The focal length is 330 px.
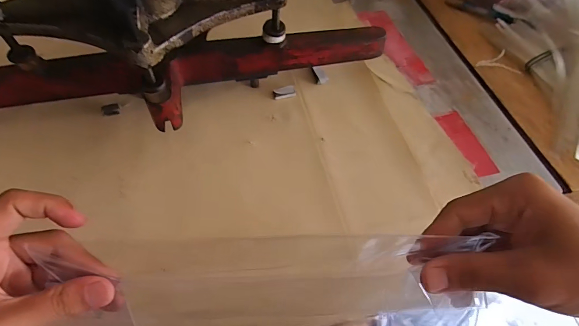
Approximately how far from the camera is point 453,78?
0.446 m

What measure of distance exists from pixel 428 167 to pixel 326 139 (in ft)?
0.370

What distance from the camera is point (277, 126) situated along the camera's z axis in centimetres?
38.5

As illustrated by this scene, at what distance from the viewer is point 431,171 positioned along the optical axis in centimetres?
35.3

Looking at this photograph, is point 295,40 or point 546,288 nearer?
point 546,288

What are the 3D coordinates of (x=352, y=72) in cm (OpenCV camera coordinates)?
(8.3, -11.8, 43.6)

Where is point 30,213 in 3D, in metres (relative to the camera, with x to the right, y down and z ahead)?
(-0.159, 0.031, 0.204)

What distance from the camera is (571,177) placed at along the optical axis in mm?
364

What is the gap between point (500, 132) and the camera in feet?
1.289

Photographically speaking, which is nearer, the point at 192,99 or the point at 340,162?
the point at 340,162

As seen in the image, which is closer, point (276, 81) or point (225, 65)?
point (225, 65)

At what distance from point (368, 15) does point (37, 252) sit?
51.3 cm

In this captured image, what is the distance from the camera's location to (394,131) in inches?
15.08

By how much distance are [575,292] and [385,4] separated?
501mm

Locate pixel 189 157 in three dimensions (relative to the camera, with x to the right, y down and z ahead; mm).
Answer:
(-107, -6, 356)

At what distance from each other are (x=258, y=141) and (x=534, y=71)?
39.2cm

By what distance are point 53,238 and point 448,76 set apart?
466 millimetres

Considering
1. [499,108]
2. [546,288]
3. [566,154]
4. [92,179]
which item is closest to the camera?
[546,288]

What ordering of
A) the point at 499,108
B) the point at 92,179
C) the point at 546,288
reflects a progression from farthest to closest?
the point at 499,108 → the point at 92,179 → the point at 546,288

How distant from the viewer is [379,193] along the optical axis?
337 millimetres

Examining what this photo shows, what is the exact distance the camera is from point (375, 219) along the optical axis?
1.050ft

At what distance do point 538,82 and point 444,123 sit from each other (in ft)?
0.550

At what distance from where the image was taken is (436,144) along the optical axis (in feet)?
1.228
